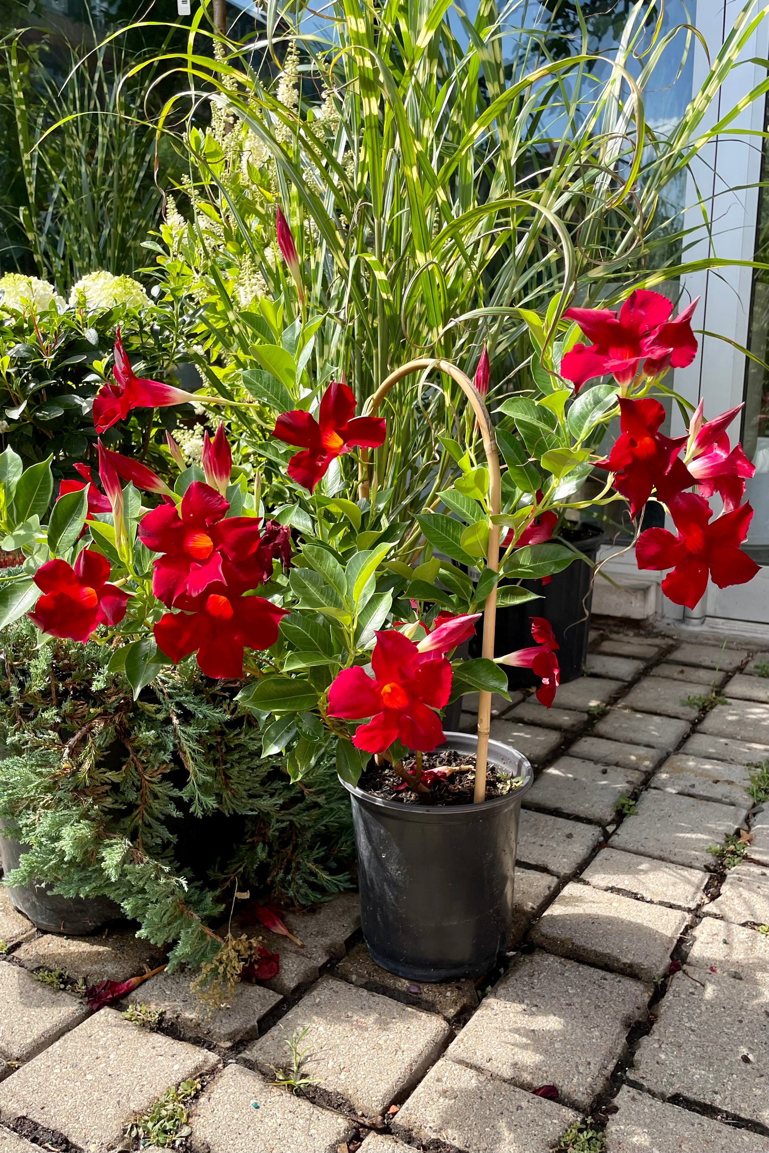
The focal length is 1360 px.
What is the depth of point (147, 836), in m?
1.439
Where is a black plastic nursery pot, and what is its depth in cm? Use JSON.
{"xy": [439, 875], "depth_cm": 138.0}
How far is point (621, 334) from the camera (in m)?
1.146
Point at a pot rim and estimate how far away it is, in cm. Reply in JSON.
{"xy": [452, 808], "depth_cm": 134.0}
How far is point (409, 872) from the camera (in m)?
1.385
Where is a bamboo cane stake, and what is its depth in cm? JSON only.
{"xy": [493, 527], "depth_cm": 124.1}
